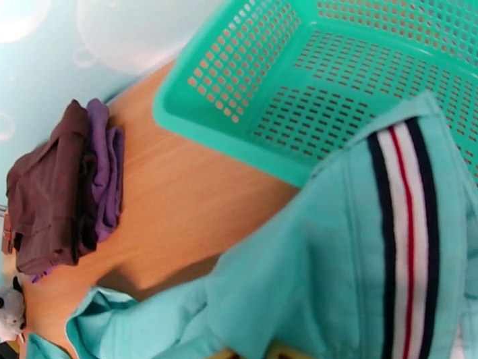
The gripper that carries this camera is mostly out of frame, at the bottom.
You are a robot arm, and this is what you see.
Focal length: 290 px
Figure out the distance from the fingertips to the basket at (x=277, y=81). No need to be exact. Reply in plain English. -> I estimate 11 inches.
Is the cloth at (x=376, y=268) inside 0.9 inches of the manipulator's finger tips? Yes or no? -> No
